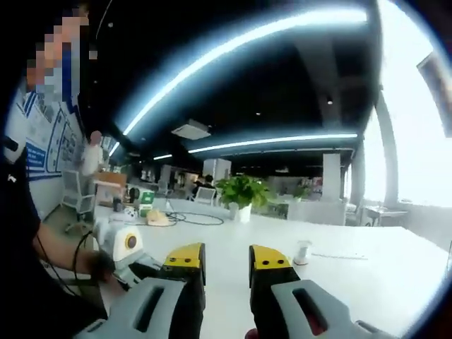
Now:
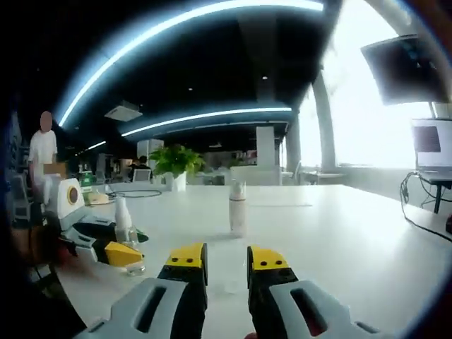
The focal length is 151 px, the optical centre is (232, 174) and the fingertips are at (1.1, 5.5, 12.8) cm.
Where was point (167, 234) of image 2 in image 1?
[224, 274]
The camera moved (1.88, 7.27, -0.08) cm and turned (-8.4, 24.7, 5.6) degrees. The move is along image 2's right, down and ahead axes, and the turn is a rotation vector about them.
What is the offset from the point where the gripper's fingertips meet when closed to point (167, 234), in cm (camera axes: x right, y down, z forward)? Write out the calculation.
Match in image 1: (224, 274)
Lens distortion: too large to triangulate
Estimated depth: about 30.1 cm
Right of the camera: about -14.9 cm
Down from the camera: about 13.5 cm
From the fingertips = (right, down, depth) - fingertips = (-14.9, 13.5, 30.1) - (1.1, 5.5, 12.8) = (-16.0, 8.0, 17.3) cm
Between the fingers? no
